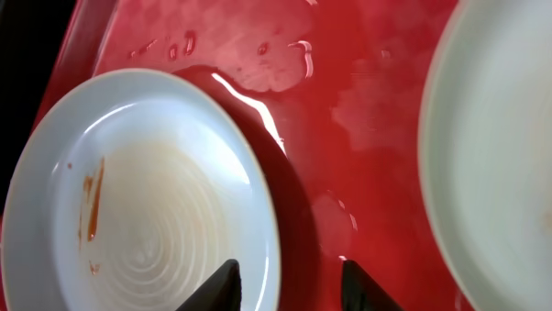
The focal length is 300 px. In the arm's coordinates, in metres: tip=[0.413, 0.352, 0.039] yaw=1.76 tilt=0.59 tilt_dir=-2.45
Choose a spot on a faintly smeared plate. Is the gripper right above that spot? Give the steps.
Faintly smeared plate: pixel (523, 156)
Spot straight below the gripper: (321, 247)
Offset right in the image ≈ 0.080 m
Offset up in the image ≈ 0.040 m
Image right, in the arm's axes = (cos(yaw), sin(yaw)) = (cos(1.76), sin(1.76)) = (-0.188, 0.982)
Image up, in the arm's axes = (-sin(yaw), cos(yaw)) = (-0.982, -0.188)
Move = offset right × image right + offset up × image up = 0.080 × (-0.188, 0.982) + 0.040 × (-0.982, -0.188) = (-0.054, 0.071) m
New position = tip + move = (0.413, 0.352) + (-0.054, 0.071) = (0.359, 0.423) m
Length of the move = √((-0.054)² + 0.071²) = 0.089 m
Lined up (within 0.02 m)? 0.089 ≥ 0.02, so no
